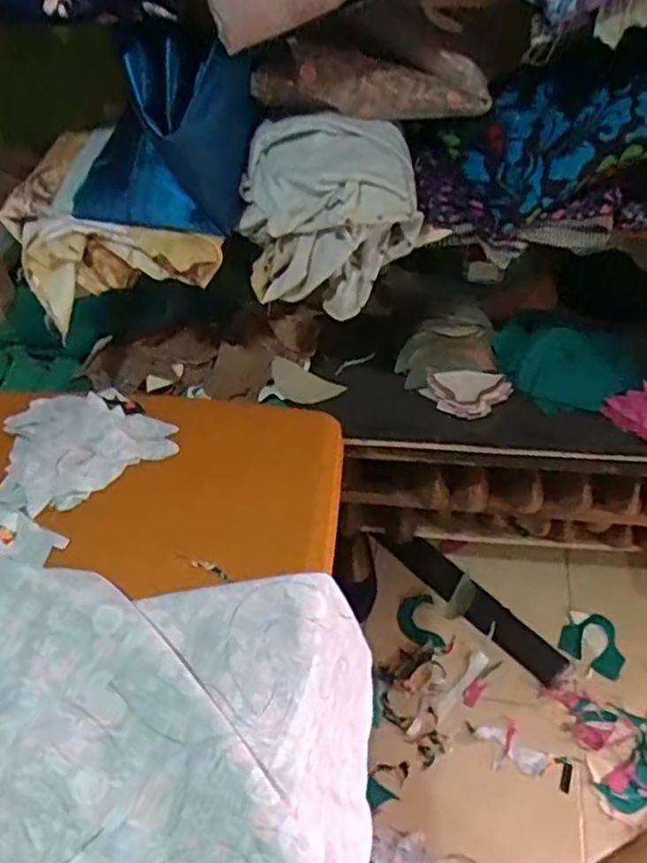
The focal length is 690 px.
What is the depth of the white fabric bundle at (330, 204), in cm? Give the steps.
Edge pixels: (334, 112), (334, 319)
Actual size ≈ 23.1 cm
Size in pixels = 319 - 112 = 207 px
Depth = focal length × actual size / size in pixels = 690 × 23.1 / 207 = 77.0 cm
